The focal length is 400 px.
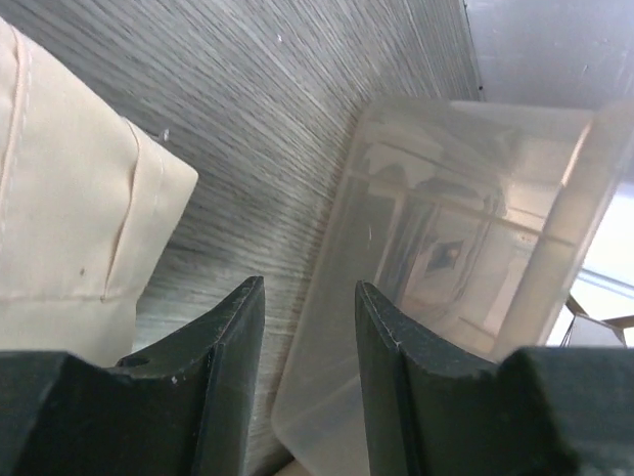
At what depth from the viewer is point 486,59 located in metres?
0.324

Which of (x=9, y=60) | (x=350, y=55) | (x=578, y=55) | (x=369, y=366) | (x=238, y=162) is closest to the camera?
(x=9, y=60)

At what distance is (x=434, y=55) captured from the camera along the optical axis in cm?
23.1

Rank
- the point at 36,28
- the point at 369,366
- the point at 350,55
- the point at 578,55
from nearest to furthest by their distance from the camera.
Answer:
the point at 36,28 → the point at 369,366 → the point at 350,55 → the point at 578,55

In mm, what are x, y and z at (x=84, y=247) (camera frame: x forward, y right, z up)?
(82, -48, -2)

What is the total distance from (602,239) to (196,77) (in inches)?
26.69

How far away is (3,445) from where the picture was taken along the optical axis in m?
0.030

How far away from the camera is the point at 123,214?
0.296 feet

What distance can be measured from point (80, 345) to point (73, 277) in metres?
0.018

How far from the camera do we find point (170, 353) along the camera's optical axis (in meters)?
0.077

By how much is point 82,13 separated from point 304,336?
0.166m

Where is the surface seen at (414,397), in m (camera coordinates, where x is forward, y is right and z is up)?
(0.062, 0.015, -0.025)

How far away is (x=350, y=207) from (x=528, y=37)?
203mm

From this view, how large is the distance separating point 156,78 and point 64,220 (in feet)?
0.171

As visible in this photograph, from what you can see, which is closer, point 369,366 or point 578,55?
point 369,366

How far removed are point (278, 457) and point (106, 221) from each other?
22.4 cm

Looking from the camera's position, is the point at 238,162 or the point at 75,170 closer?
the point at 75,170

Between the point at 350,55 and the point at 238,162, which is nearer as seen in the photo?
the point at 238,162

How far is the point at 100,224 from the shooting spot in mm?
85

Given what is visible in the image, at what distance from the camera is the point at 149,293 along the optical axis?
13.2cm

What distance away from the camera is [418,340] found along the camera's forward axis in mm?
88

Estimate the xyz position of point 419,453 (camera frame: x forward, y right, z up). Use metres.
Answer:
(0.067, 0.017, -0.037)

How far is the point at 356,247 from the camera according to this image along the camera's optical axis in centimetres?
19.2
